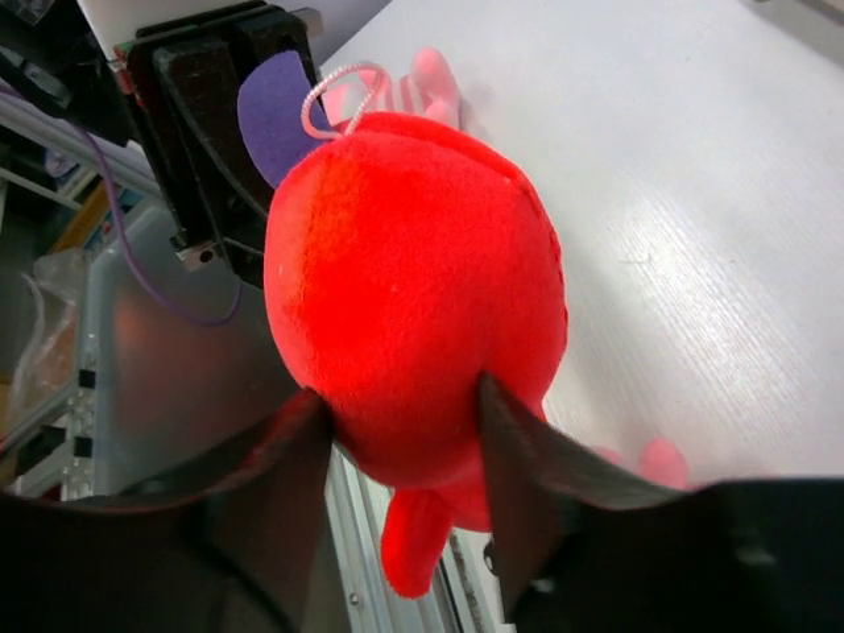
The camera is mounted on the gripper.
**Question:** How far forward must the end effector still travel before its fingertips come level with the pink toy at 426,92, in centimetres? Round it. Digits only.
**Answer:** 42

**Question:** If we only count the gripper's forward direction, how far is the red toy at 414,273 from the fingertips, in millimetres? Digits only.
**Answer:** 8

